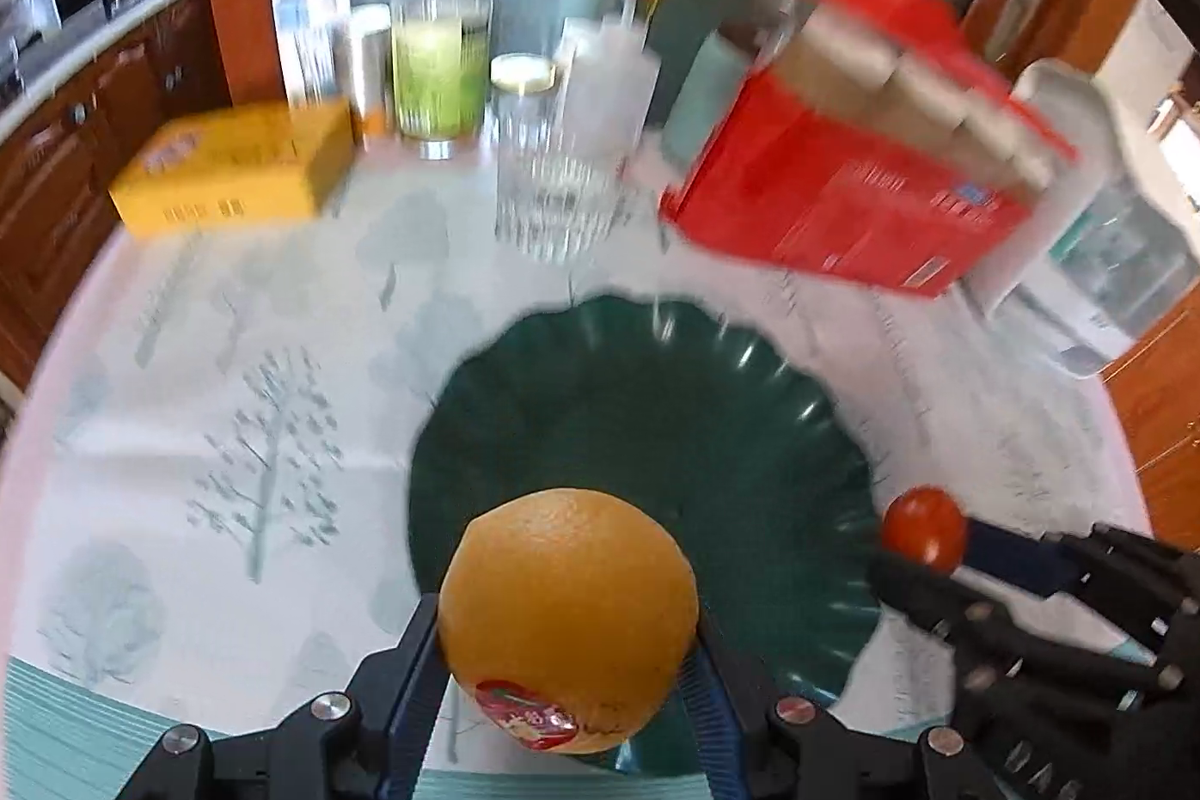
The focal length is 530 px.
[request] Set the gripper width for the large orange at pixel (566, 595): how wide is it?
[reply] 0.045 meters.
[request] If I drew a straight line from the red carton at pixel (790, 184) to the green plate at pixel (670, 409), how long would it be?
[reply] 0.164 meters.
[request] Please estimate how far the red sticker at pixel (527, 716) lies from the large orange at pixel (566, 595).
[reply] 0.023 meters.
